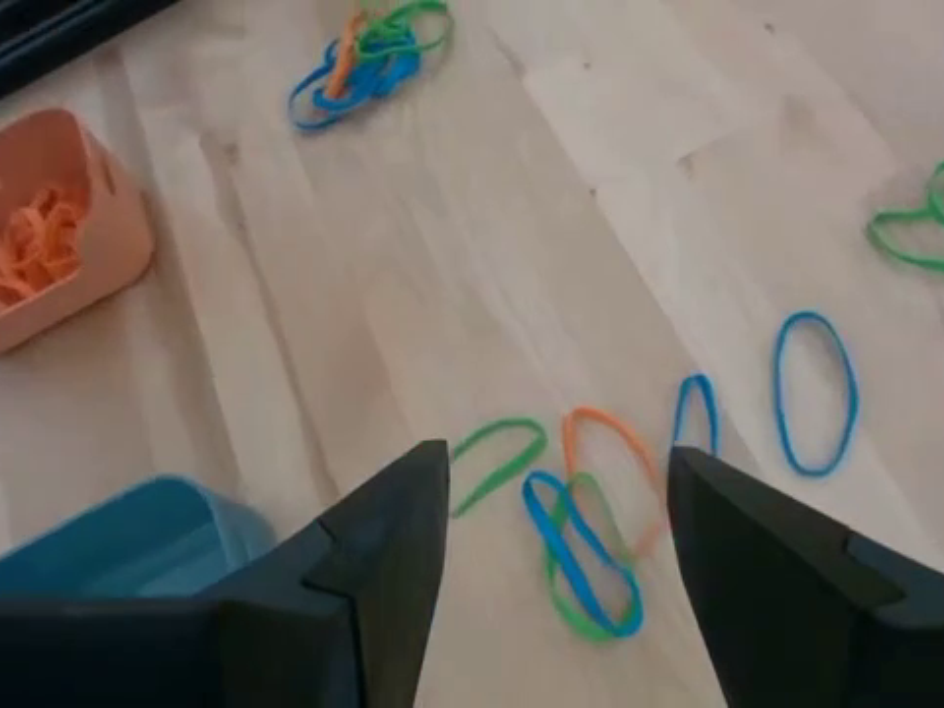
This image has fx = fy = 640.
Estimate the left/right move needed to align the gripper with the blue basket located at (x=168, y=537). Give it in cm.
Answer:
Left 18.0 cm
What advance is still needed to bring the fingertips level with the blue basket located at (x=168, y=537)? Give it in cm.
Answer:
~17.1 cm
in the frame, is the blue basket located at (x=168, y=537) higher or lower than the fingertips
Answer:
Lower
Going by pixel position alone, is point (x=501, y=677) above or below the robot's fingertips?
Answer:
Below
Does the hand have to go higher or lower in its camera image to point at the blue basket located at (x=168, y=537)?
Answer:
Down
